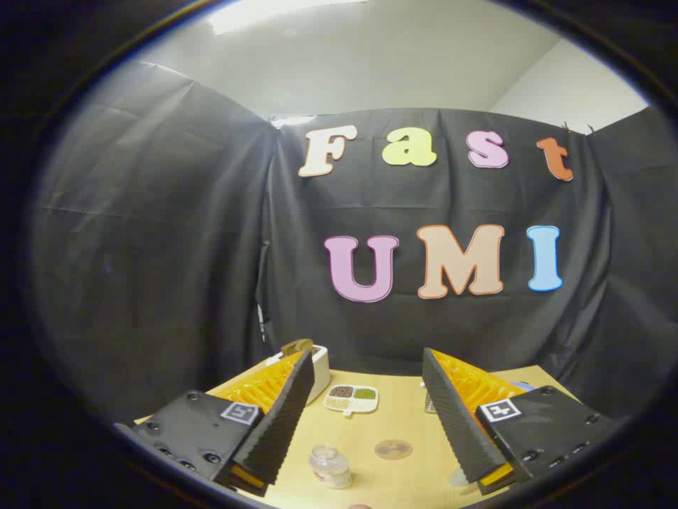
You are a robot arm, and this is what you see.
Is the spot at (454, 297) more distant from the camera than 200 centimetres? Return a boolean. False
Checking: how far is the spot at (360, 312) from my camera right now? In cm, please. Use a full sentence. The distance from the camera to the spot at (360, 312) is 91.3 centimetres.
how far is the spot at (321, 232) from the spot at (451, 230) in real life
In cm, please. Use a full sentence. The 3D distance between the spot at (451, 230) and the spot at (321, 232) comes to 53.7 centimetres.
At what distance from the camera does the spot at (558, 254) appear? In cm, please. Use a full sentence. The depth of the spot at (558, 254) is 68.3 centimetres.
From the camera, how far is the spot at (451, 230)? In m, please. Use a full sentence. The distance from the camera to the spot at (451, 230) is 0.833 metres.
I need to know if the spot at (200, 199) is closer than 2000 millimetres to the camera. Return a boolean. True
